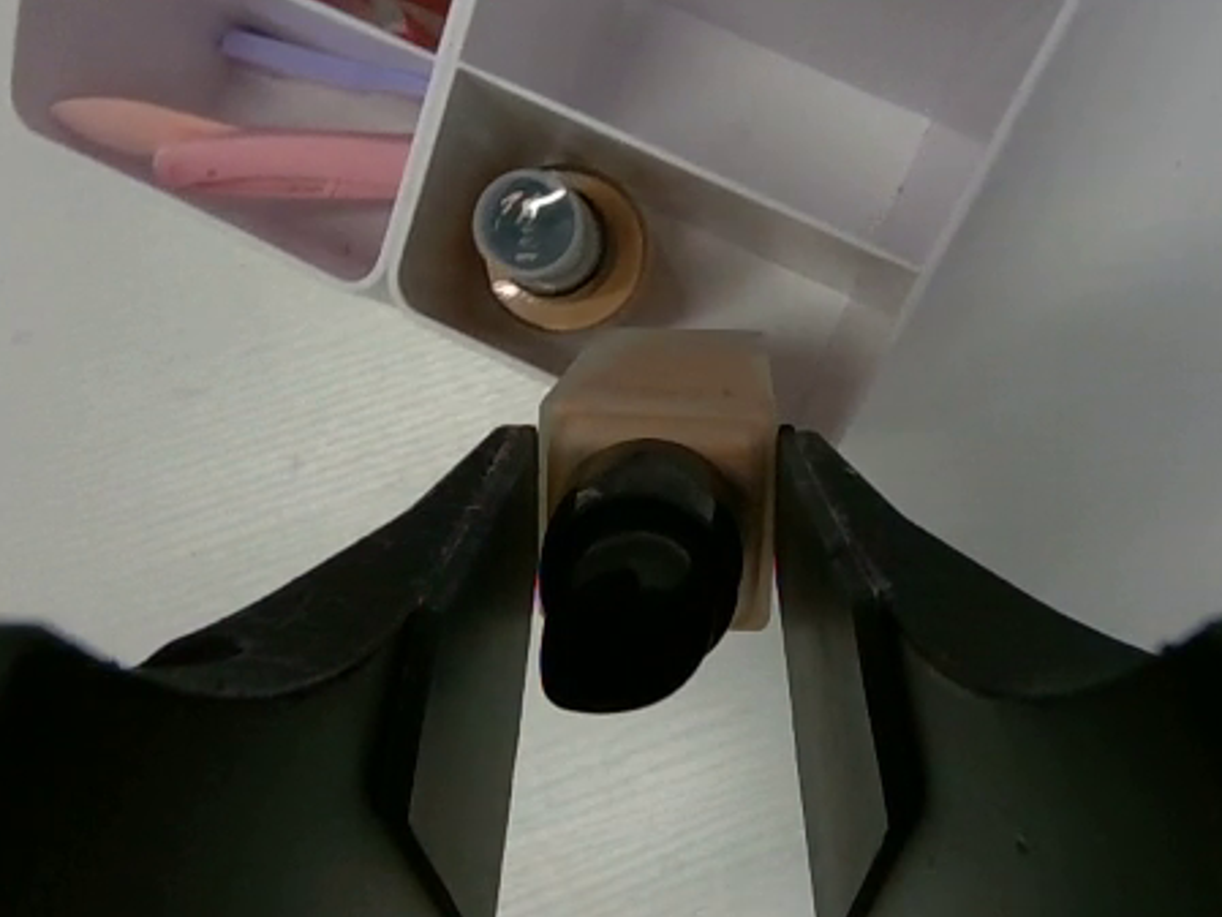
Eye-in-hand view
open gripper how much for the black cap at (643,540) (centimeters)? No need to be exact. 2 cm.
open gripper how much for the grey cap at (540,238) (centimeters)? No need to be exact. 2 cm.
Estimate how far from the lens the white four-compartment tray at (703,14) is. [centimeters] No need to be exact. 27 cm.
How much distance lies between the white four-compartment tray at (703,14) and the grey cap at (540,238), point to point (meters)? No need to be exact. 0.11 m.
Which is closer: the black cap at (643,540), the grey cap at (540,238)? The black cap.
